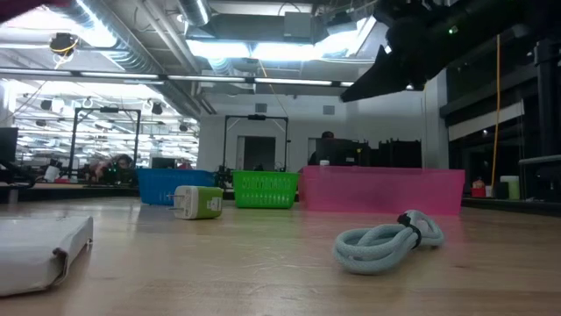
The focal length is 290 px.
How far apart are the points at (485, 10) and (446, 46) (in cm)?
4.7
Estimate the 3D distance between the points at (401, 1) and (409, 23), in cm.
6.1
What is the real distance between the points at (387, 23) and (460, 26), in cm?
8.6
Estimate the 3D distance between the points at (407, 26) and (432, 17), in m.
0.08
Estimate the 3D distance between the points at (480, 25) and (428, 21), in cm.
5.2
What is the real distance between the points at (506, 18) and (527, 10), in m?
0.02
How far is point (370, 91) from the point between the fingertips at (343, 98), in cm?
3.8
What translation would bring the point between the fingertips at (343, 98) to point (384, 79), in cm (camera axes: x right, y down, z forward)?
4.4, -1.7, -3.1
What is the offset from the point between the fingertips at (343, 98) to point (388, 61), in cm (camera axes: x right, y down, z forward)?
4.0, -3.0, -5.6
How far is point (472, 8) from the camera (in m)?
0.30
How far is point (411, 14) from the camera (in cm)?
31.8
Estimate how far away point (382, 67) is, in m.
0.35
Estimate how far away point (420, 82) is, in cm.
27.4
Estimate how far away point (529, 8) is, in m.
0.29
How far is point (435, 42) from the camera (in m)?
0.32
